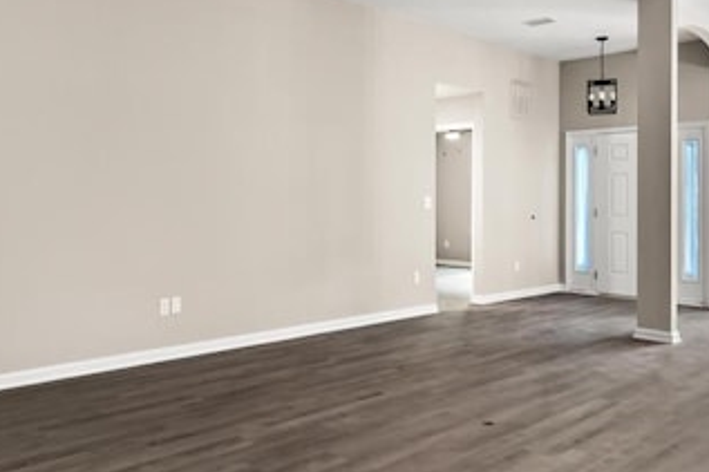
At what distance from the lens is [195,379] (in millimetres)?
4560

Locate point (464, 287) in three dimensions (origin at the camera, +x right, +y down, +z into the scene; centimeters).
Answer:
(155, 73, 979)

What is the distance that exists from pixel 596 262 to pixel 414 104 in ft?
12.3

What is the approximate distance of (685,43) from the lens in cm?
845

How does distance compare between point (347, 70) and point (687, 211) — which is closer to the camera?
point (347, 70)

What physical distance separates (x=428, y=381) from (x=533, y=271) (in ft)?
16.2

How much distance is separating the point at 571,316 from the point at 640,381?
2.69m

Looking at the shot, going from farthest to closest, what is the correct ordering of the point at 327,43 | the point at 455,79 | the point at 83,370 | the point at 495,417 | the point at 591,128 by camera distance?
the point at 591,128 → the point at 455,79 → the point at 327,43 → the point at 83,370 → the point at 495,417

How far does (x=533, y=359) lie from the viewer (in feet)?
17.6

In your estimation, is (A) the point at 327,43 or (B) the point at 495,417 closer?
(B) the point at 495,417

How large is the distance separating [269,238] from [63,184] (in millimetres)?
1885

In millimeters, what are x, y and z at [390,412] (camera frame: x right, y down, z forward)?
(195, 1022, 3921)

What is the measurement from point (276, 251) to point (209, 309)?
84 centimetres

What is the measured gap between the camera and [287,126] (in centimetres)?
595

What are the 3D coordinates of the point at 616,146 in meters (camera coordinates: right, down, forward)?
(3.44, -1.20, 9.06)

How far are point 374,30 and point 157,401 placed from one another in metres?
4.38

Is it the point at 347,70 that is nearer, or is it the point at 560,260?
the point at 347,70

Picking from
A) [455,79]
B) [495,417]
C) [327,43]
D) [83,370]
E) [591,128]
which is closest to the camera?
[495,417]

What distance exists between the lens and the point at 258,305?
226 inches

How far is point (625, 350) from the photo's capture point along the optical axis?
5.76 meters

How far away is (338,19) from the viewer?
252 inches

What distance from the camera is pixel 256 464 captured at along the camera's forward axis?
3100mm

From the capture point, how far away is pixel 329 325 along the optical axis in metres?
6.36
